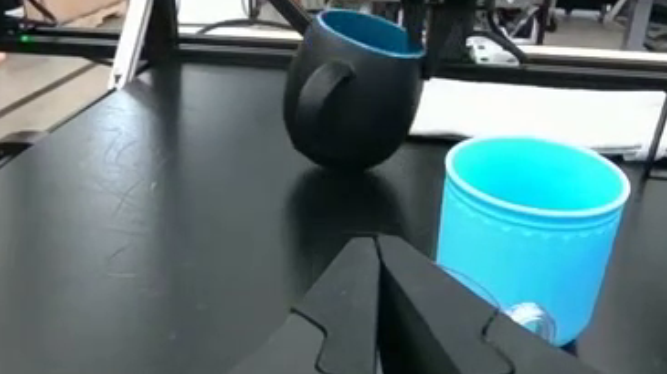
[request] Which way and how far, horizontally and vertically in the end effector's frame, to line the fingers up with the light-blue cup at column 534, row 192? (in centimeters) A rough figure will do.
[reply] right 11 centimeters / down 8 centimeters
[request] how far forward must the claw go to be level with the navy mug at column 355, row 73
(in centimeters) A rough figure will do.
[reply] about 31 centimeters
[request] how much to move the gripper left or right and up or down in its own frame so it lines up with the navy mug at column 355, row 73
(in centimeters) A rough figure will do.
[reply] right 2 centimeters / down 3 centimeters
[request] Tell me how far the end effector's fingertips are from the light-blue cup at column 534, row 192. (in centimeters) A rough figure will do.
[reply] about 25 centimeters
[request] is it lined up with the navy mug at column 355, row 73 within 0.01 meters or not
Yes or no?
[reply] no
